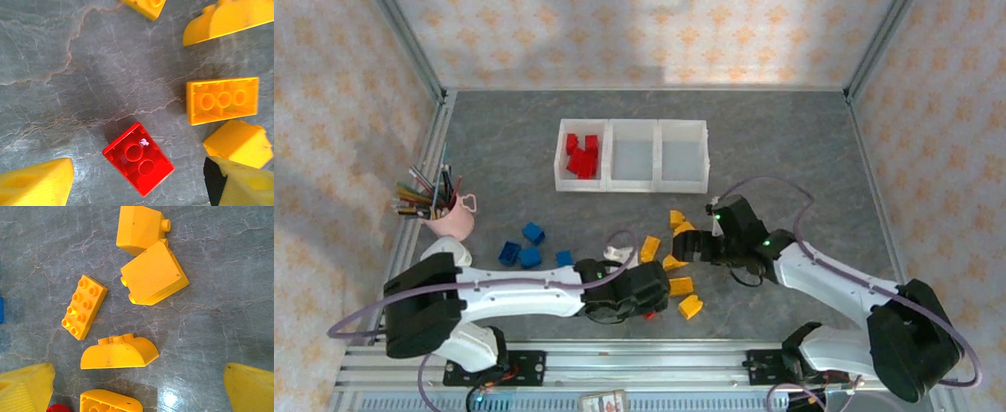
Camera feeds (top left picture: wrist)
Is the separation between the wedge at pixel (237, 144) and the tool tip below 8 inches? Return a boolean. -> true
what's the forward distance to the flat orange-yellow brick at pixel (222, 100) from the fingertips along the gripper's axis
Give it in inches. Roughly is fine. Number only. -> 2
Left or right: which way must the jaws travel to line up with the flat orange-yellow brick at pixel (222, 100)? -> right
